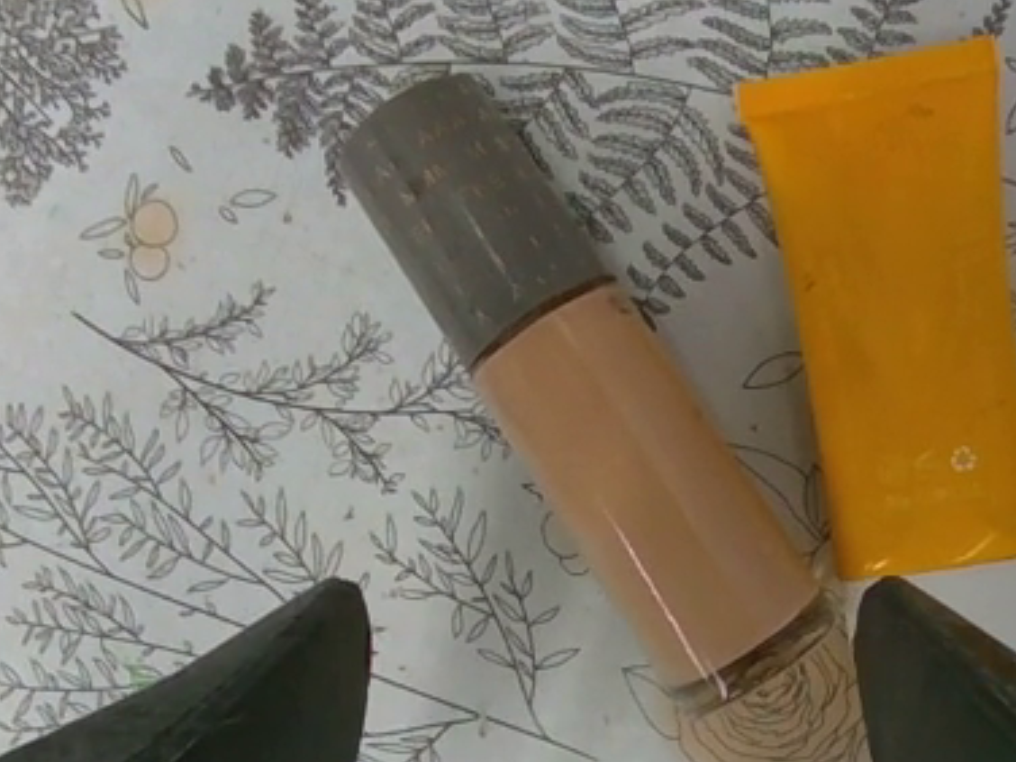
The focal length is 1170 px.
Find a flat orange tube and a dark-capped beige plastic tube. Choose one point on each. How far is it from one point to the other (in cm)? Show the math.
Flat orange tube: pixel (893, 314), depth ≈ 19.7 cm
Dark-capped beige plastic tube: pixel (622, 449), depth ≈ 19.3 cm
Gap across the image ≈ 5.1 cm
Depth gap = 19.7 - 19.3 = 0.4 cm
Total distance = sqrt(gap across the image^2 + depth gap^2) = sqrt(5.1^2 + 0.4^2) = 5.1 cm
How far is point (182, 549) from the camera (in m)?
0.235
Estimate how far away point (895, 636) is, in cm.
12.9
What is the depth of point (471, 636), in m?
0.225
